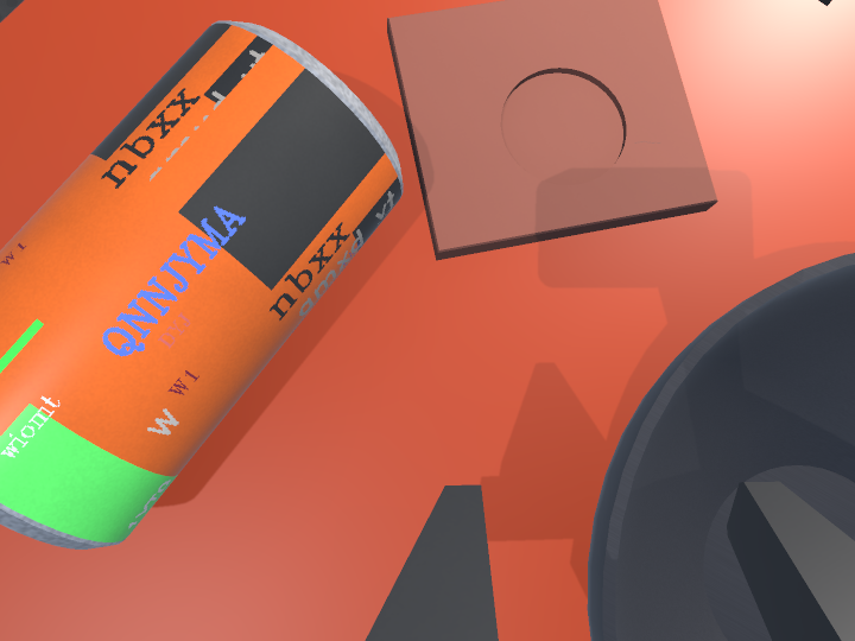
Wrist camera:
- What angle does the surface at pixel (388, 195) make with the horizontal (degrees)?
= 81
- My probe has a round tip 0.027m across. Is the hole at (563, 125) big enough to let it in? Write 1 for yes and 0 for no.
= 1
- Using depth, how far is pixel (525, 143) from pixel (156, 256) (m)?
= 0.124
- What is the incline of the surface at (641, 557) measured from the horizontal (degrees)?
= 39
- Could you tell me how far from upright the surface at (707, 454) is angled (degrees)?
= 53
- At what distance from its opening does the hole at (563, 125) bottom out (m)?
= 0.003
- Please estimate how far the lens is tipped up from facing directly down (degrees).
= 12
